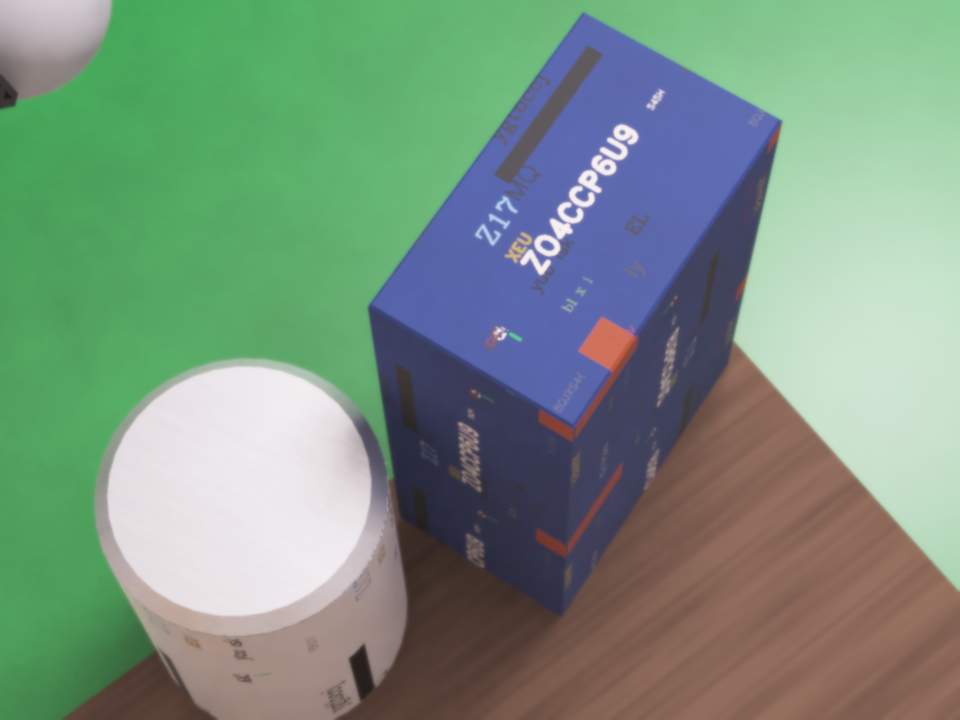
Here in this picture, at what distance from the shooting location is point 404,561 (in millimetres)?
662

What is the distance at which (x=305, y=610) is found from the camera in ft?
1.787

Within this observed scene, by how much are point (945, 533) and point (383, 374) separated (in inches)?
7.83

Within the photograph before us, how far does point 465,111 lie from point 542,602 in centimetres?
16.9

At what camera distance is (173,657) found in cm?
58.9

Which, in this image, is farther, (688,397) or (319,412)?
(688,397)

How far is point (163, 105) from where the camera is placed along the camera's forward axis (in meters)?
0.724

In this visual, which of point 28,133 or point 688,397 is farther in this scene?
point 28,133

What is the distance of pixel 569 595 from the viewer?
644mm

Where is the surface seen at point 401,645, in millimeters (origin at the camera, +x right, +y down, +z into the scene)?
(-23, 84, 652)

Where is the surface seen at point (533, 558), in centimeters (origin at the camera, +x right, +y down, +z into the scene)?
(1.5, 5.5, 61.9)

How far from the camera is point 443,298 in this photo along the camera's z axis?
52.4 cm

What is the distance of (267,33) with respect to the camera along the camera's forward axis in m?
0.734

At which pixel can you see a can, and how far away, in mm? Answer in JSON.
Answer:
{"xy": [256, 540], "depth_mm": 549}

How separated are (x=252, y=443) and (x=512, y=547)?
9.7cm

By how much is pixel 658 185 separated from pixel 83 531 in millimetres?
230

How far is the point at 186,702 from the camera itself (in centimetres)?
64.6

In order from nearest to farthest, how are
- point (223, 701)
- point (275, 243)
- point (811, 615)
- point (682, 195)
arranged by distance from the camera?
point (682, 195), point (223, 701), point (811, 615), point (275, 243)
